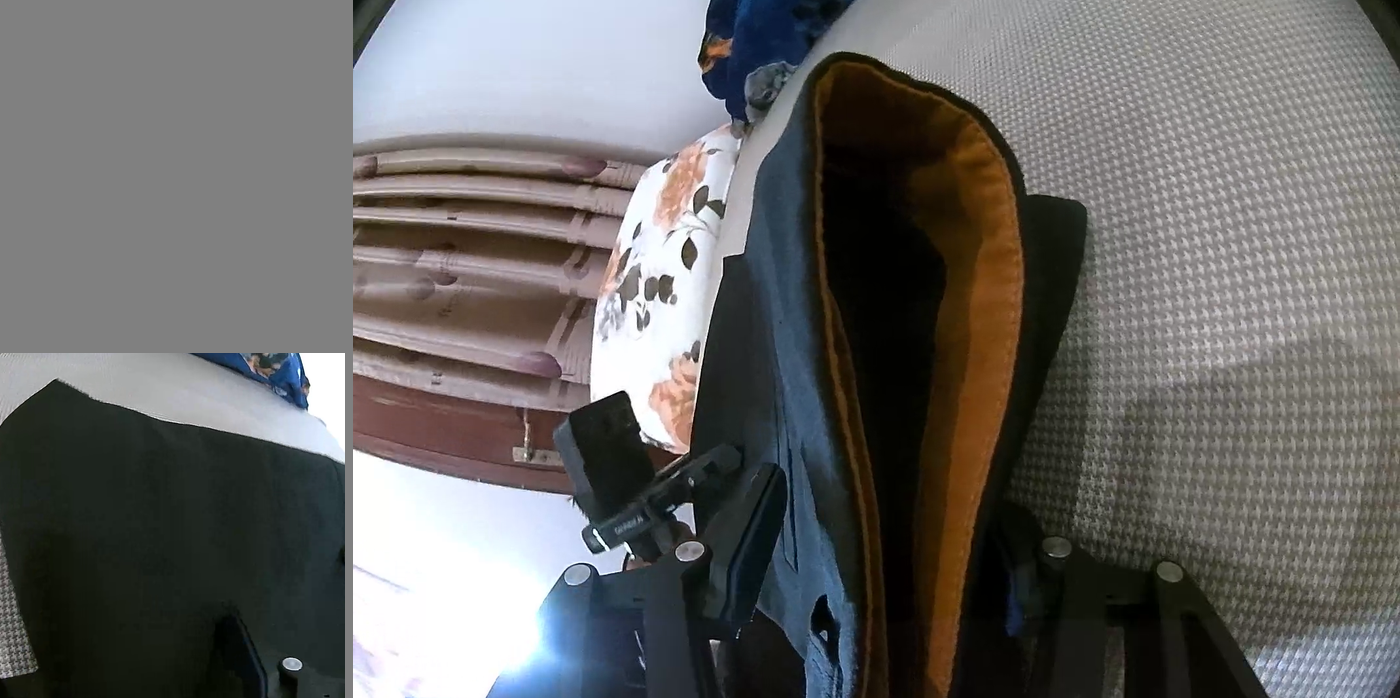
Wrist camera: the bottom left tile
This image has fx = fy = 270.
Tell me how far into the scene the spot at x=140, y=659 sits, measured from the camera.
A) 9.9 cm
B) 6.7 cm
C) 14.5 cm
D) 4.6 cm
A) 9.9 cm
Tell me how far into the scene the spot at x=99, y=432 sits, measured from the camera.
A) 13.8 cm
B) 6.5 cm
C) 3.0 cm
A) 13.8 cm
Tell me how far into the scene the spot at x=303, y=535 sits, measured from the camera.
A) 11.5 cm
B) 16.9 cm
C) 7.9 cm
B) 16.9 cm
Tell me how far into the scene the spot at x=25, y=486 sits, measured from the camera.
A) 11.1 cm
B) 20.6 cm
A) 11.1 cm
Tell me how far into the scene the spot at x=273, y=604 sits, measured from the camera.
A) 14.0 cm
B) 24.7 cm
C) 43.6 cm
A) 14.0 cm
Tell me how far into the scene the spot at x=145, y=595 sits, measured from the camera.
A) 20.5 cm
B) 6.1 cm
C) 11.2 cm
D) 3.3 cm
C) 11.2 cm
